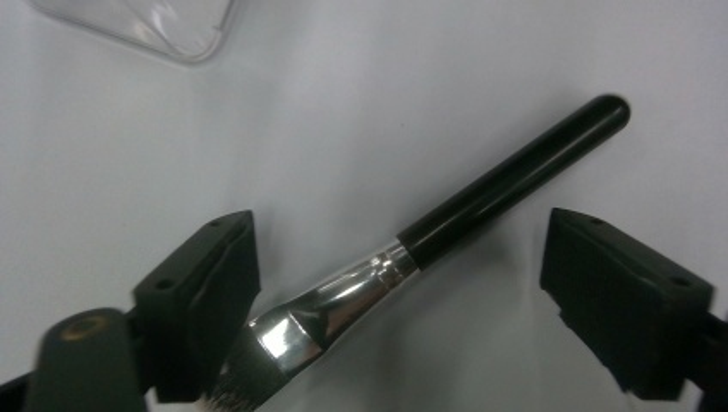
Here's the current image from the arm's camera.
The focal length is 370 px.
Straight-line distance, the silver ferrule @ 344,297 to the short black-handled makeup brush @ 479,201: 1.8 inches.
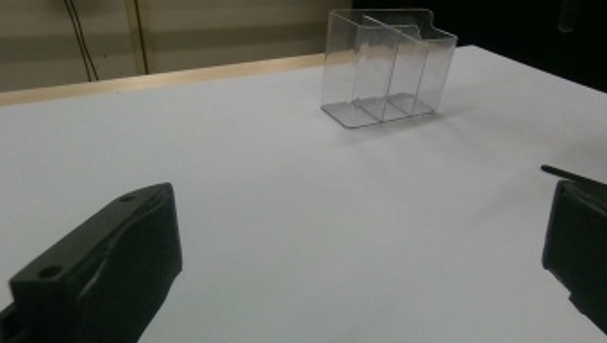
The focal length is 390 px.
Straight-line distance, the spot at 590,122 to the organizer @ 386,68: 11.0 inches.
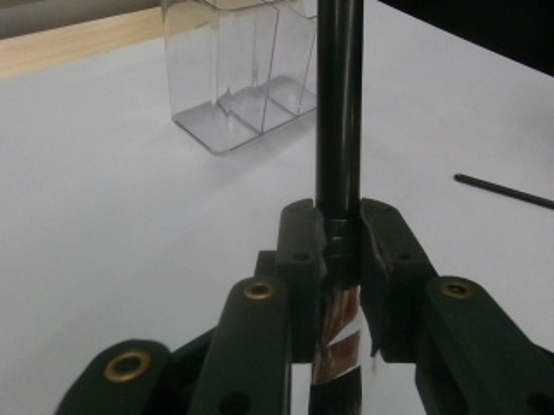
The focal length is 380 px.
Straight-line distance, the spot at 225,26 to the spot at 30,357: 7.3 inches.
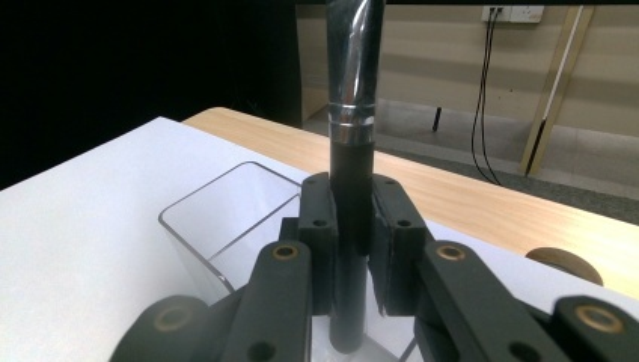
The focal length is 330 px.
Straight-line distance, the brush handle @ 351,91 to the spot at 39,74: 33.1 inches.
